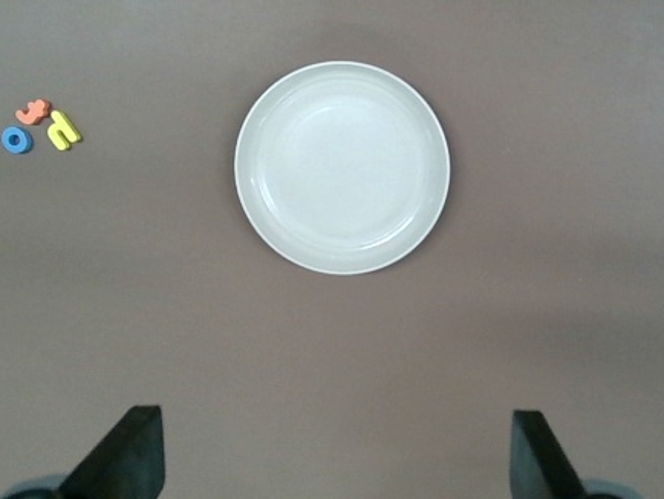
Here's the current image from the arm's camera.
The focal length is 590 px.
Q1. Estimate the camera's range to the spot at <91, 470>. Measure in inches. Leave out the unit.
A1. 5.0

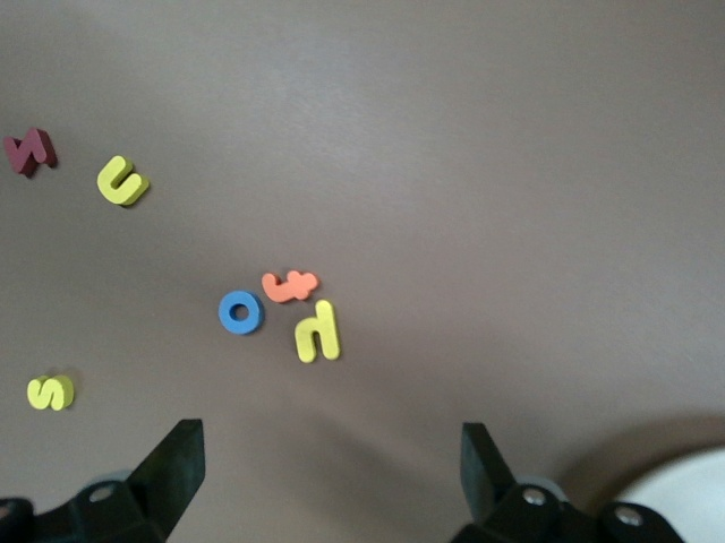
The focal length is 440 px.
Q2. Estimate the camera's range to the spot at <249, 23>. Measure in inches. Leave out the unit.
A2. 9.8

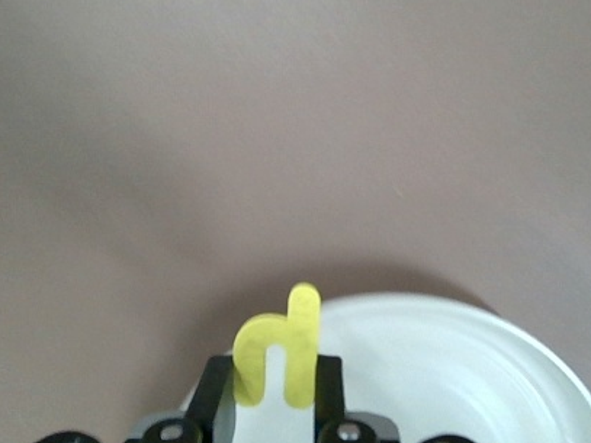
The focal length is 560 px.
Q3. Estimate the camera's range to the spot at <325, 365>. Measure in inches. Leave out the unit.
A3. 6.0

